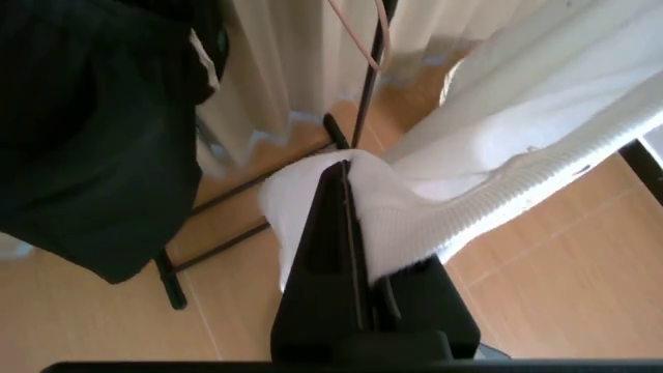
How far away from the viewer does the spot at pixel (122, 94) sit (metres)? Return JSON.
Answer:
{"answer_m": 0.283}
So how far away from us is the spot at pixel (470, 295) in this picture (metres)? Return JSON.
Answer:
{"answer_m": 1.174}
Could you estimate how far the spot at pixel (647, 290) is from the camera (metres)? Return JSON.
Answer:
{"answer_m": 1.181}
